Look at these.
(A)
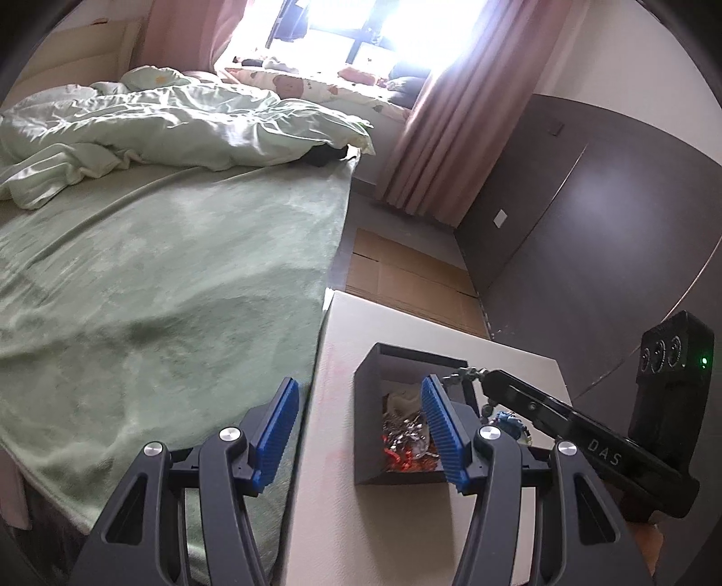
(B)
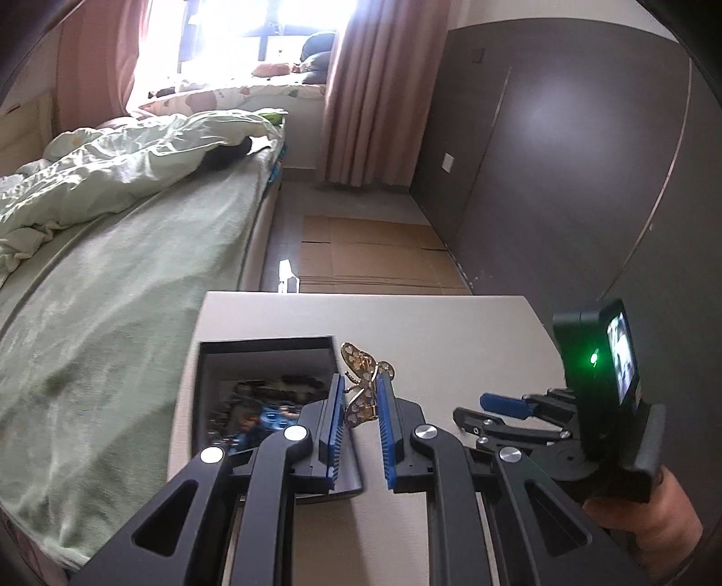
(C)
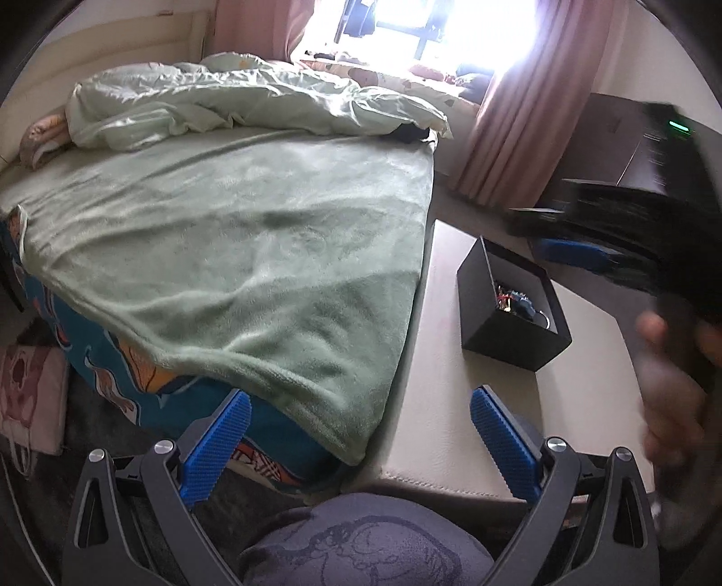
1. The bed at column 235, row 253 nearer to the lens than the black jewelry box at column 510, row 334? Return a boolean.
false
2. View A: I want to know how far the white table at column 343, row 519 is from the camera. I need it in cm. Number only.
17.9
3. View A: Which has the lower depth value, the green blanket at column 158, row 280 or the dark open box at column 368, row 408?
dark open box
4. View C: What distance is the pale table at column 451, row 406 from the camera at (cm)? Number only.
20.7
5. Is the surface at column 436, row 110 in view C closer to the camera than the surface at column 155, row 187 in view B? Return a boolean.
false
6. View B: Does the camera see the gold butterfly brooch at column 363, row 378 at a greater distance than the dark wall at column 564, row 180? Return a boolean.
false
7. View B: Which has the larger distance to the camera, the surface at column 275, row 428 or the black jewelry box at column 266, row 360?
black jewelry box at column 266, row 360
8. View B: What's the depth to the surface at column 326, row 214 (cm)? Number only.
137.1
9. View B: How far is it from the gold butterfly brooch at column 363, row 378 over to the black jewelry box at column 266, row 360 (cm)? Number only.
11.4
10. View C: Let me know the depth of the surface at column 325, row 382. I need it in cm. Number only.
19.8
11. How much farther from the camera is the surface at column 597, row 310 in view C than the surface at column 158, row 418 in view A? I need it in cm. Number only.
21.6
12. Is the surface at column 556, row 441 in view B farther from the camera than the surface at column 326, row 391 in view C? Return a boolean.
false
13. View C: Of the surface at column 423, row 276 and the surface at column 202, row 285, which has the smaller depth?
surface at column 202, row 285
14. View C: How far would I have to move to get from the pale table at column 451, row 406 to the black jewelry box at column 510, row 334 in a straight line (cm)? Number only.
8.5
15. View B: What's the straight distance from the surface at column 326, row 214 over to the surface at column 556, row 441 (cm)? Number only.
140.3
